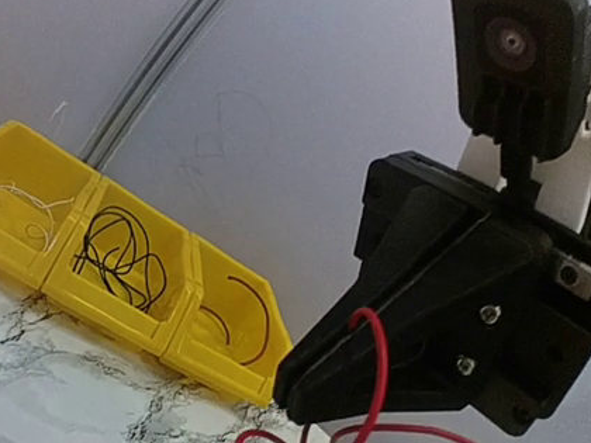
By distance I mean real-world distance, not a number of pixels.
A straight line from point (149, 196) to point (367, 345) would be 59 centimeters long.
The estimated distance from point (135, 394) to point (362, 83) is 44 centimeters.
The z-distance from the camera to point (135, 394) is 36 centimeters.
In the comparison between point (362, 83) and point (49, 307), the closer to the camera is point (49, 307).
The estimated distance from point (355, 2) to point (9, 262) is 51 centimeters.
